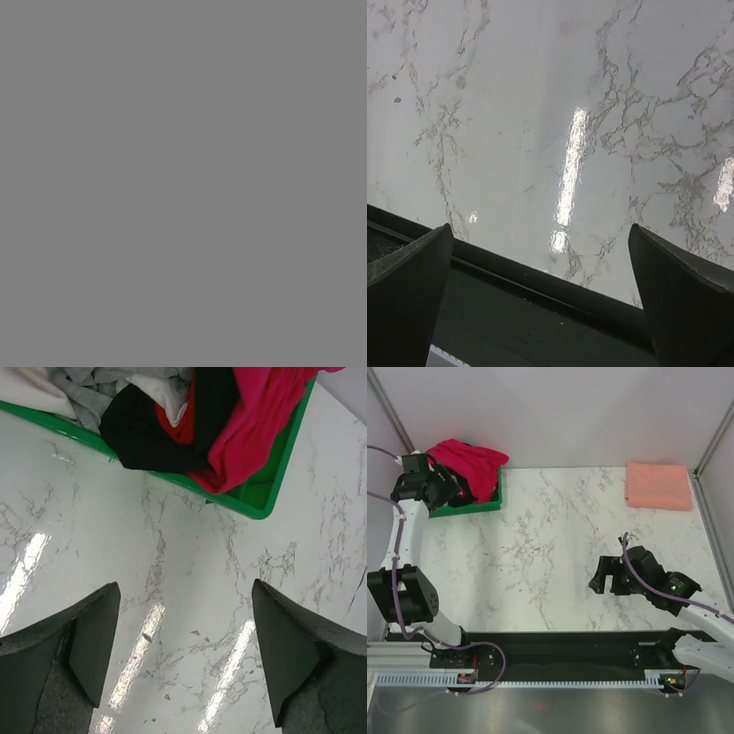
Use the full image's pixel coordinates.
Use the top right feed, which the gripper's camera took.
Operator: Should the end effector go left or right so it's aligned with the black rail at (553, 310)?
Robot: My answer: right.
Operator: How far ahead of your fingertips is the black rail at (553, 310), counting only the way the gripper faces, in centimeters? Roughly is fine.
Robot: The black rail at (553, 310) is 3 cm ahead.
